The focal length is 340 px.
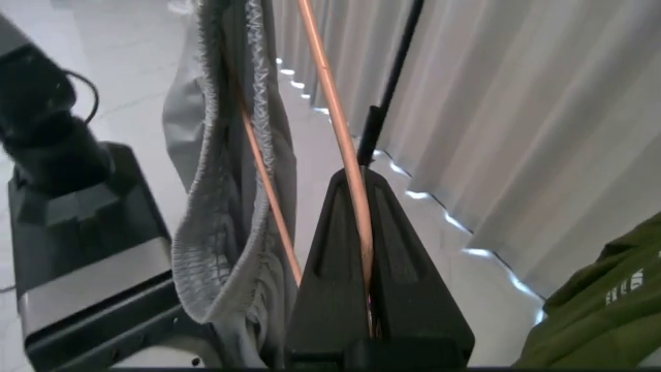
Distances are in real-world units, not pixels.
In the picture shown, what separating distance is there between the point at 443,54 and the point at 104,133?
1.651 metres

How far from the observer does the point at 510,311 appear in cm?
132.0

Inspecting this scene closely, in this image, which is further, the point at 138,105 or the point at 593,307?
the point at 138,105

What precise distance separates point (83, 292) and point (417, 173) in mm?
1527

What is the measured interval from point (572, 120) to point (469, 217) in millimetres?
626

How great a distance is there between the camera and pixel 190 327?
13.77 inches

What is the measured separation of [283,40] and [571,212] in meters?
2.050

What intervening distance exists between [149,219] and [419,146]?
1.474 m

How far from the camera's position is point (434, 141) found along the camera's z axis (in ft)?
5.085

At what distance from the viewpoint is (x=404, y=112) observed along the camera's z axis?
1.735 m

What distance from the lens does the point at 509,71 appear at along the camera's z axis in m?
1.229

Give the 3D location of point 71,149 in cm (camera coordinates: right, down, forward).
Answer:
(-31.5, -4.4, 40.1)

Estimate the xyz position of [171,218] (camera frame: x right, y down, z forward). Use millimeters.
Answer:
(-643, 136, 1358)

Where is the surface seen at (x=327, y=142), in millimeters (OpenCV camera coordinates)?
(-2, -255, 1953)

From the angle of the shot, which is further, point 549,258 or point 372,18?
point 372,18

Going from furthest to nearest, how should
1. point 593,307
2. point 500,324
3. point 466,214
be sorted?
1. point 466,214
2. point 500,324
3. point 593,307

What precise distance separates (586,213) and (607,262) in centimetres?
73.1

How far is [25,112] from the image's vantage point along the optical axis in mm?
346

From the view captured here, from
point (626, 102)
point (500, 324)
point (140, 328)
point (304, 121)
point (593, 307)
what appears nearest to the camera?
point (140, 328)

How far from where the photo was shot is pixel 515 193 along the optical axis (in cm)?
130.8

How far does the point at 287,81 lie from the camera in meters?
2.387

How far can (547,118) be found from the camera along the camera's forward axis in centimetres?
116.6

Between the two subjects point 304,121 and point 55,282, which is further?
point 304,121
